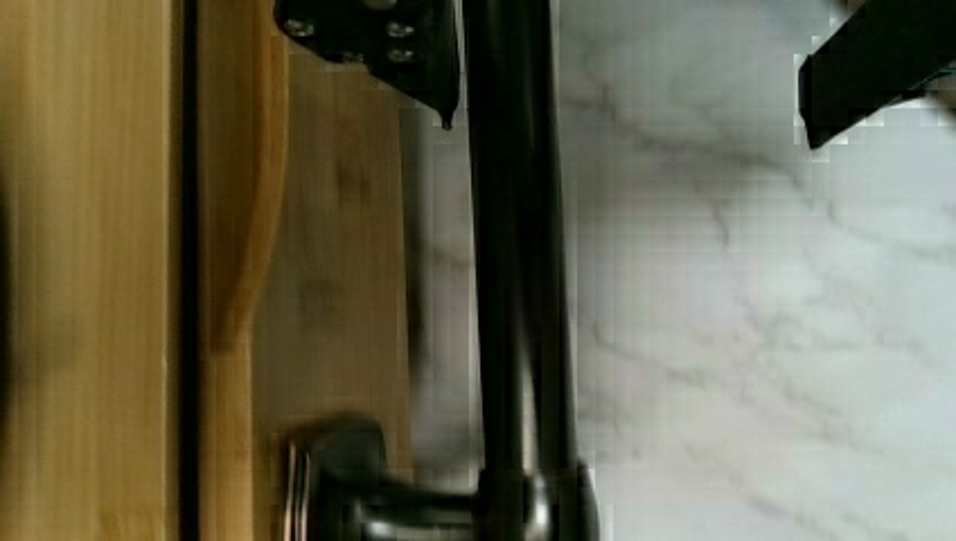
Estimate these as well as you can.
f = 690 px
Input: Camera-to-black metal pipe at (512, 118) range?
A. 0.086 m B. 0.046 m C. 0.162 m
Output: C
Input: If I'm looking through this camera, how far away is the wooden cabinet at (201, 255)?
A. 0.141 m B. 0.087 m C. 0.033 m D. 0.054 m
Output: A
